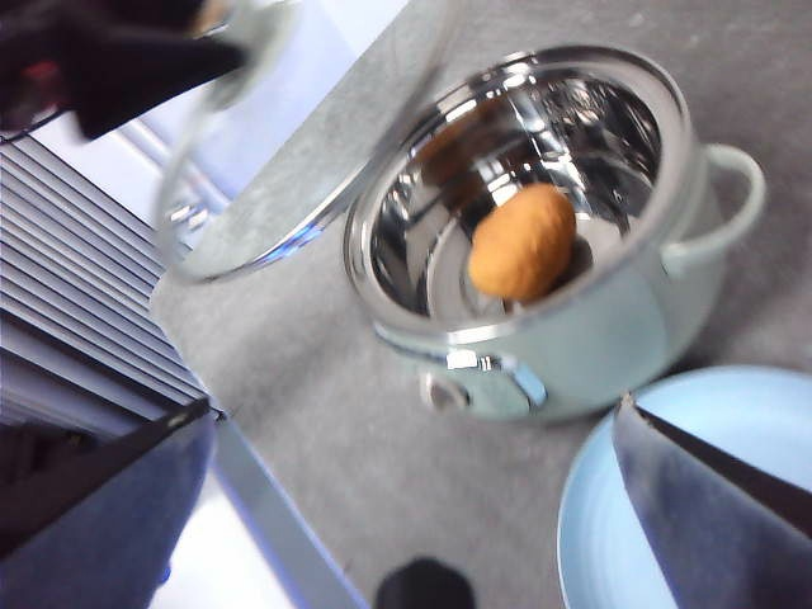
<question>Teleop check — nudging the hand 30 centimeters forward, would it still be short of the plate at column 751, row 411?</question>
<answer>no</answer>
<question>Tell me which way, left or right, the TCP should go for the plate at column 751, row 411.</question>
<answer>right</answer>
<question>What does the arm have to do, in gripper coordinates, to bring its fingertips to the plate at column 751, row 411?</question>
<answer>20.0 centimeters right, 11.2 centimeters down and 17.9 centimeters forward</answer>
